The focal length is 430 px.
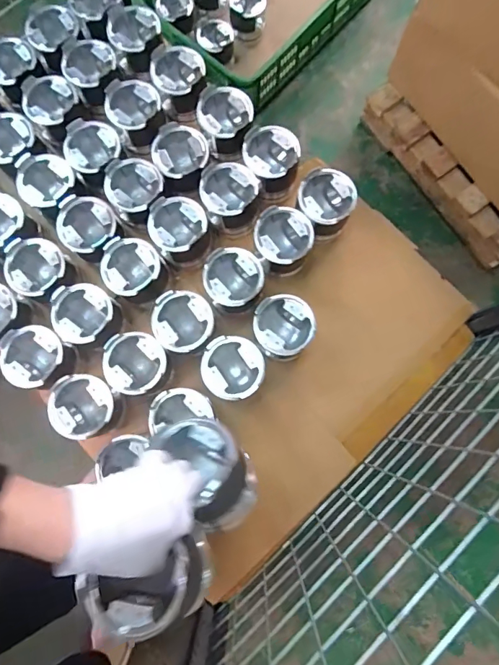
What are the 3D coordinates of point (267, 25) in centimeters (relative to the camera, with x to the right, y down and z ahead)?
(5.0, -87.0, 121.3)

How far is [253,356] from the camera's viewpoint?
0.68 m

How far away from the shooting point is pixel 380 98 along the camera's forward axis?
1.10 m

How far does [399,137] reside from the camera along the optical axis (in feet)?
3.57

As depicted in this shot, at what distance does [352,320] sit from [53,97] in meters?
0.69

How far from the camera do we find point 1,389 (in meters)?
1.07

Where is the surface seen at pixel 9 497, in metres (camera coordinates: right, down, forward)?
(-0.179, 0.123, 0.319)

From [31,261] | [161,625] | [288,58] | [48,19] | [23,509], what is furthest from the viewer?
[288,58]

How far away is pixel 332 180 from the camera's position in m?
0.74

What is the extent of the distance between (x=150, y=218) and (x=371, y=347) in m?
0.46

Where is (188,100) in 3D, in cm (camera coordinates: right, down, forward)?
(-11.3, -43.1, 79.5)

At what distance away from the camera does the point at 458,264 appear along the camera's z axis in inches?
43.15

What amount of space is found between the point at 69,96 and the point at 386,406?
0.80 m

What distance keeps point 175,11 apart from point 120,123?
2.116 feet

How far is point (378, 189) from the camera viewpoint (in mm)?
1172

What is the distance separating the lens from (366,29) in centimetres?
126.4

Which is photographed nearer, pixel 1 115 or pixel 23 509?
pixel 23 509

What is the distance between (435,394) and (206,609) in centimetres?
51.7

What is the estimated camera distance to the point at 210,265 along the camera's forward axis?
0.70m

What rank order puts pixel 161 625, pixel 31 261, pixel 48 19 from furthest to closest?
pixel 48 19 → pixel 31 261 → pixel 161 625

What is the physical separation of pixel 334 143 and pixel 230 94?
19.74 inches

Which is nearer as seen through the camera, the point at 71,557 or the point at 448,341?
the point at 71,557

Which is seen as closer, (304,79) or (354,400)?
(354,400)
